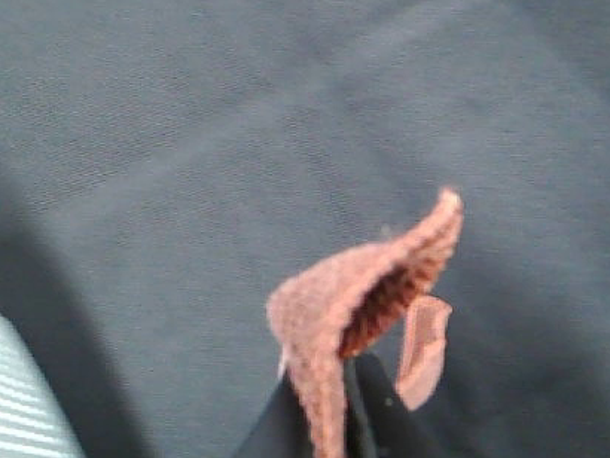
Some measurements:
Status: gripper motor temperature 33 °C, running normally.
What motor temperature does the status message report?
33 °C
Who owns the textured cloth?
The photo can't show that.
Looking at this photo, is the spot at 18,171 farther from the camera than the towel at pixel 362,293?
yes
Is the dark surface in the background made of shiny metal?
No, the dark surface looks like woven fabric with creases.
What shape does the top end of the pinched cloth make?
It narrows into a folded, pointed tip.
